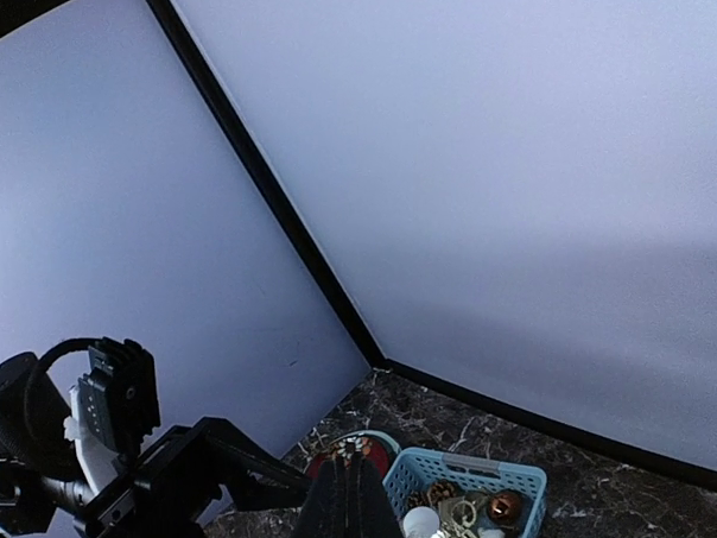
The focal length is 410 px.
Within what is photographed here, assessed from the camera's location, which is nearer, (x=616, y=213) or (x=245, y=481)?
(x=245, y=481)

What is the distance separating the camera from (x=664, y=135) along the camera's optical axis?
0.734 feet

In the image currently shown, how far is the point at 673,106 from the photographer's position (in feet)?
0.674

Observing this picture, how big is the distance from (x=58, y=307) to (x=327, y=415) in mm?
584

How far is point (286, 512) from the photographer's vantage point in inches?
23.76

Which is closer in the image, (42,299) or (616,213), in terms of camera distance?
(616,213)

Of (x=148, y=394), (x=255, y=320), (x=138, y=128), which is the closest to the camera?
(x=148, y=394)

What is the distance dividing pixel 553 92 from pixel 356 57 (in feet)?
0.710

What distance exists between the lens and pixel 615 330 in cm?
36.4

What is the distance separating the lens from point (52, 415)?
0.193 metres

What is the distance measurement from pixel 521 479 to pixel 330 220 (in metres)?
0.483

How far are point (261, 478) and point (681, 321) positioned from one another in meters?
0.371

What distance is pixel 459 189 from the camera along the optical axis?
16.51 inches

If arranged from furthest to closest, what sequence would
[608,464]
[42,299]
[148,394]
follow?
[42,299] > [608,464] > [148,394]

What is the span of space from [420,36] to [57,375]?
2.338ft

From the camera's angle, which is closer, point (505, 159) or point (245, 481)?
point (245, 481)

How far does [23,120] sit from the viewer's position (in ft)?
1.538

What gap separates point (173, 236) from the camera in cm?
64.4

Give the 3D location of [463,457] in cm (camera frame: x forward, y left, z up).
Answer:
(46.6, -13.4, -23.8)

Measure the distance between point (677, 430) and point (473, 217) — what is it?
1.185 feet

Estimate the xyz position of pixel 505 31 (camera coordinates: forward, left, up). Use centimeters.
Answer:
(26.6, -11.5, 18.4)

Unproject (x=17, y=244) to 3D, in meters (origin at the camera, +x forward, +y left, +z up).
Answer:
(0.486, 0.541, 0.040)

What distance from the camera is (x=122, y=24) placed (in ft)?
1.779
